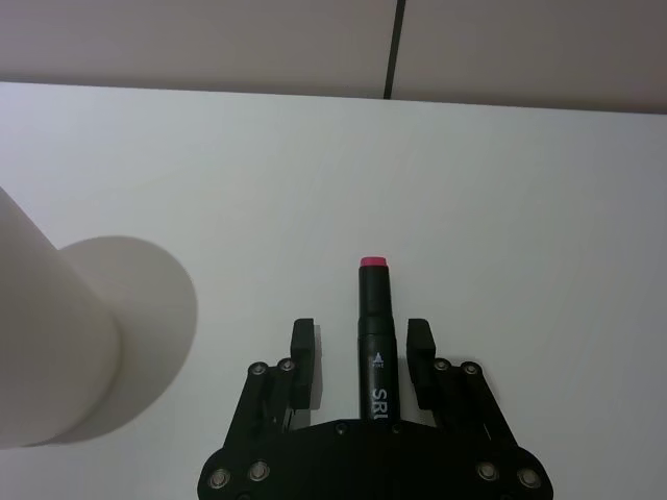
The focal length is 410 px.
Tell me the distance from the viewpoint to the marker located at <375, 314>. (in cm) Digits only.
16.3
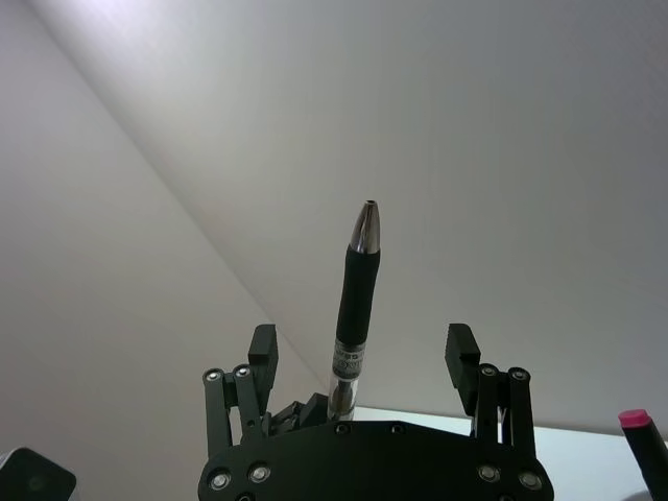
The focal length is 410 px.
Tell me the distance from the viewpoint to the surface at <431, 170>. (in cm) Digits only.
37.9
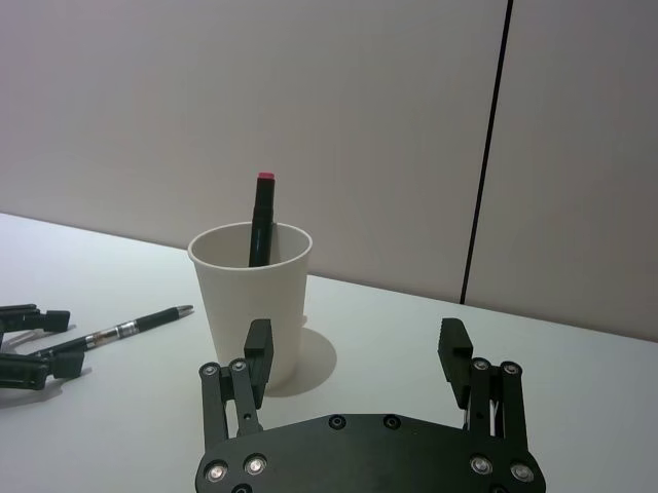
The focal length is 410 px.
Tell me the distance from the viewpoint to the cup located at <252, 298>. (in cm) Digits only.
25.9
